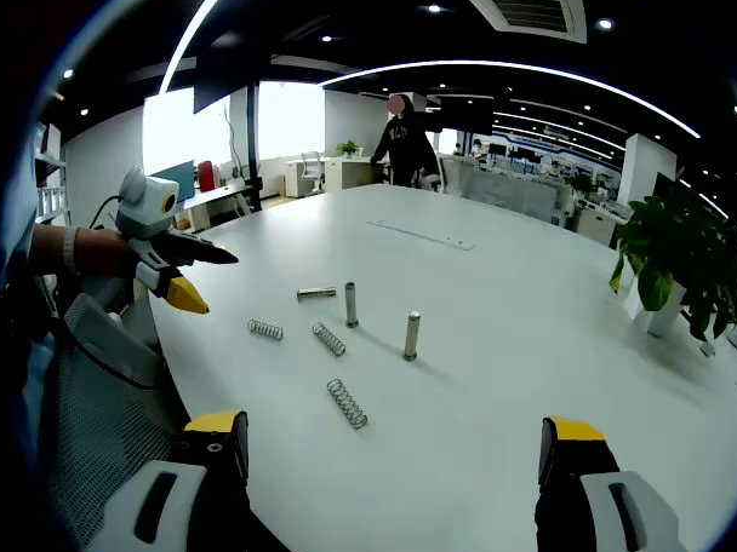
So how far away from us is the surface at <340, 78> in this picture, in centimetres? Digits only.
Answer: 370.1
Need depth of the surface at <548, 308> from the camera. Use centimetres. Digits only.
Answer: 34.8
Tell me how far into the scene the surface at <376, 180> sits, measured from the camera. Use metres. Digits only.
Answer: 4.049
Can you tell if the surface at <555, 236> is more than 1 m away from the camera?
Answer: no
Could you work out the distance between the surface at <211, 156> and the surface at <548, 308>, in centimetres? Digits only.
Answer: 449.4
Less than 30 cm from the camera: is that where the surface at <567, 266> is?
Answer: no
